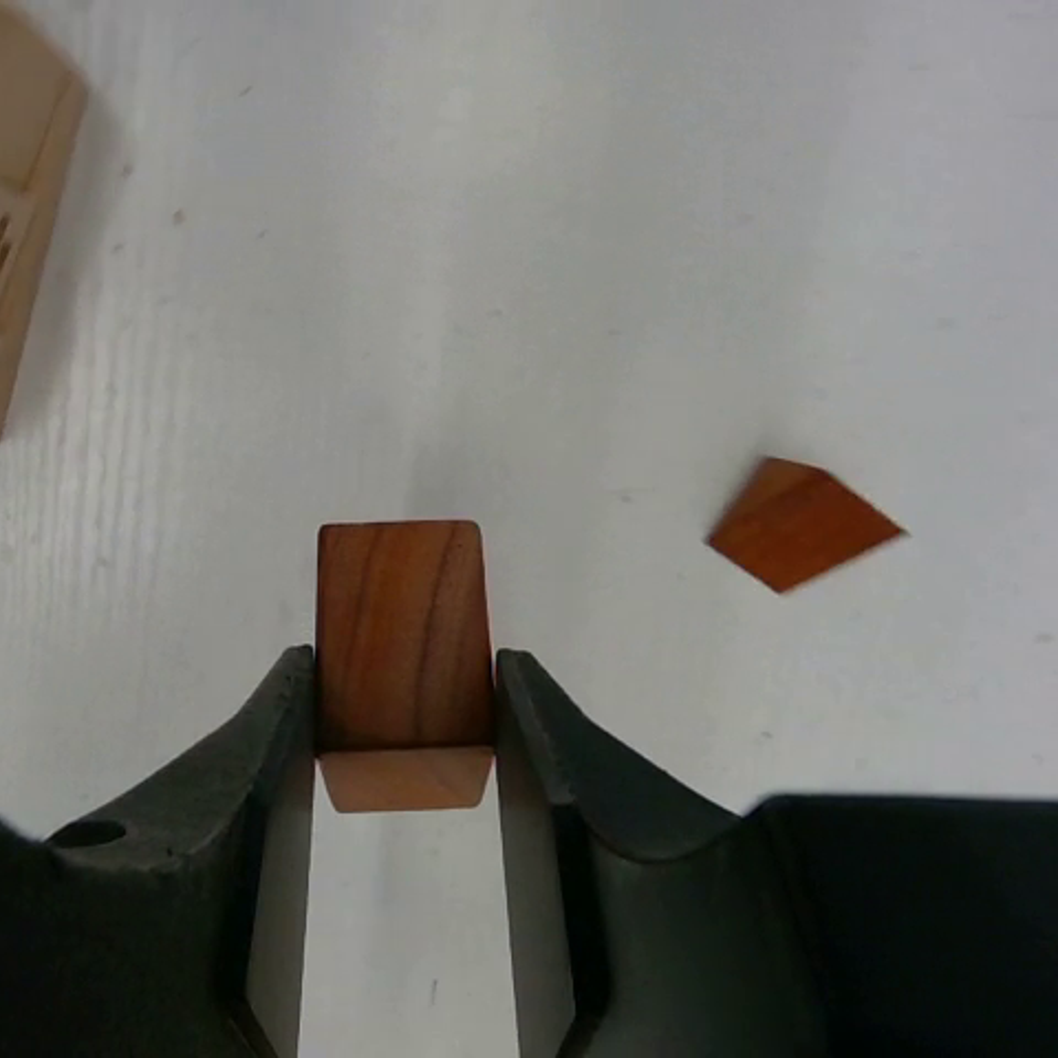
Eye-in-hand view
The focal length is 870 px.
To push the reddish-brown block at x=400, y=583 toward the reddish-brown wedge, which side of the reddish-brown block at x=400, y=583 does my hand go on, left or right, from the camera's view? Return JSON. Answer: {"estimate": "left"}
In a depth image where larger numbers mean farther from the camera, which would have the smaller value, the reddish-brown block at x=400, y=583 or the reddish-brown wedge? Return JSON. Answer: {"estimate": "the reddish-brown block"}
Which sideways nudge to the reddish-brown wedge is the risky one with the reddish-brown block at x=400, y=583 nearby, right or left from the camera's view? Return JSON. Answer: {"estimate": "left"}
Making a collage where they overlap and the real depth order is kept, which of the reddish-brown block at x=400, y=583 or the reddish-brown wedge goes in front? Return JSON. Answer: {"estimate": "the reddish-brown block"}
